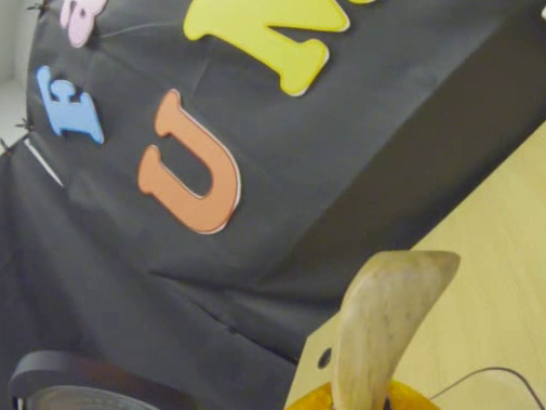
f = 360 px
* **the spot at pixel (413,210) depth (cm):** 61.5
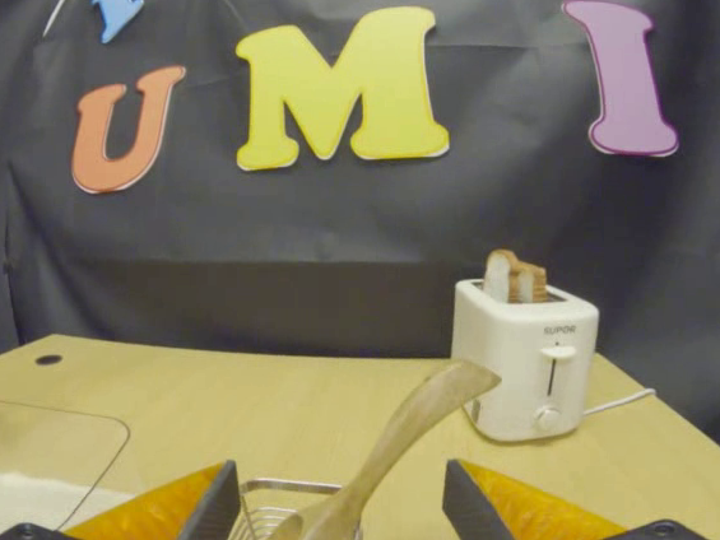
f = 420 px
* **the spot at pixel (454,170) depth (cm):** 57.6
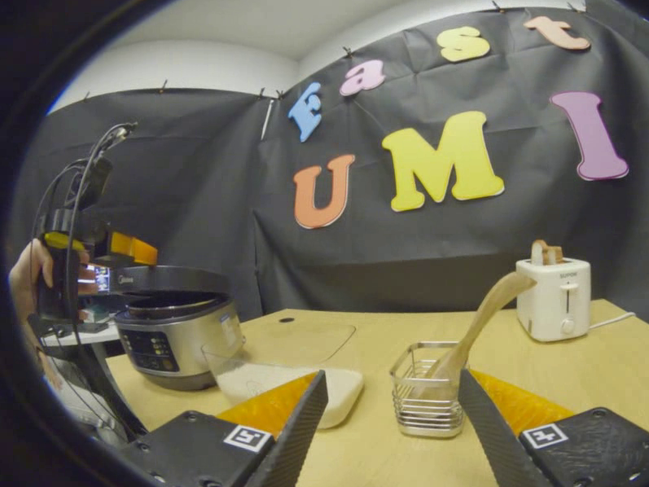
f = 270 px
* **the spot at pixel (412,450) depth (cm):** 17.6
